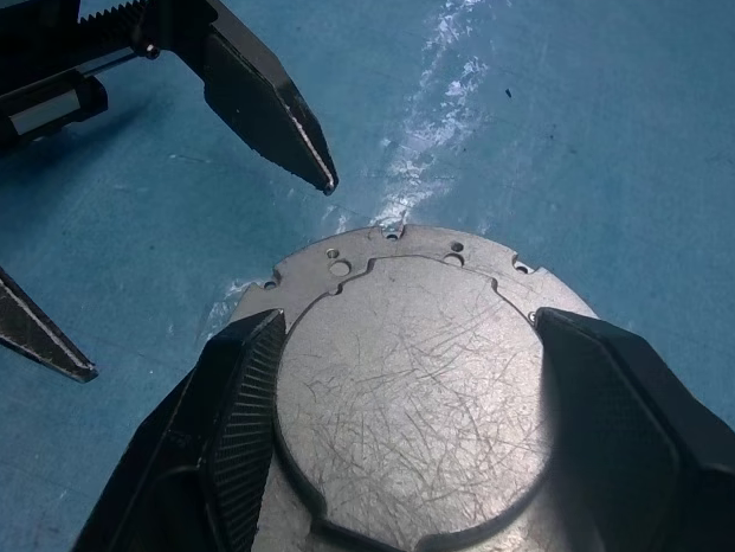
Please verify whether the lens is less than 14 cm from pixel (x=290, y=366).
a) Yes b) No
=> a
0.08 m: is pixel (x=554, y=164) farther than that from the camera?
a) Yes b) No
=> a
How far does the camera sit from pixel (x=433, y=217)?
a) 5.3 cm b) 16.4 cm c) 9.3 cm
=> b
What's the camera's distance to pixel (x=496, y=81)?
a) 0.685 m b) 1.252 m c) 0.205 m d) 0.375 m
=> c
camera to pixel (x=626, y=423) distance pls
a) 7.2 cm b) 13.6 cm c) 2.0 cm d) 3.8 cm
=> a
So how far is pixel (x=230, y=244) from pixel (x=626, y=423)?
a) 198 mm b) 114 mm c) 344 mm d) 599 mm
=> b
